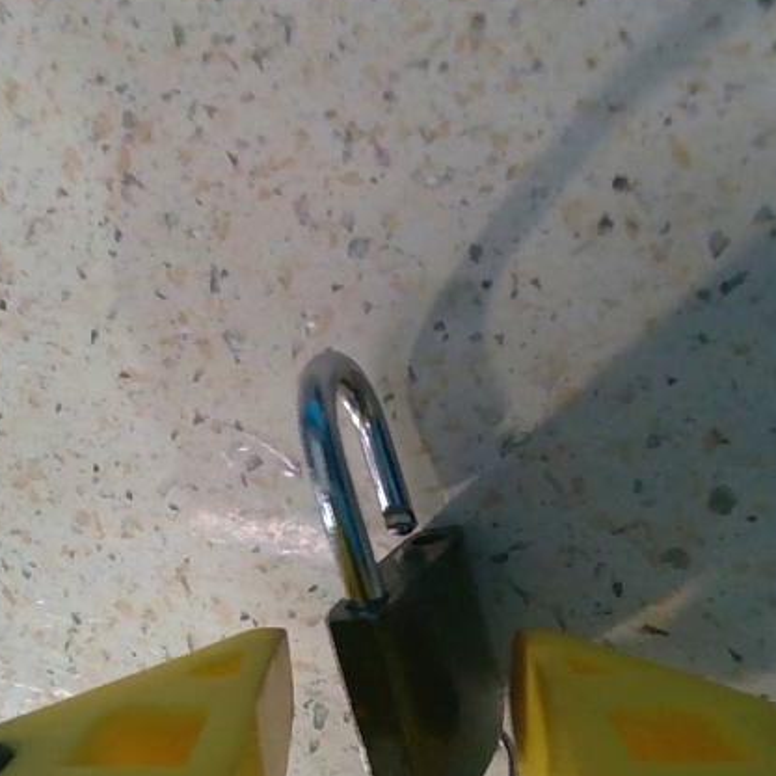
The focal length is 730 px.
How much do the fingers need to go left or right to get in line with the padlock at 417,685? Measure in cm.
0.2 to the right
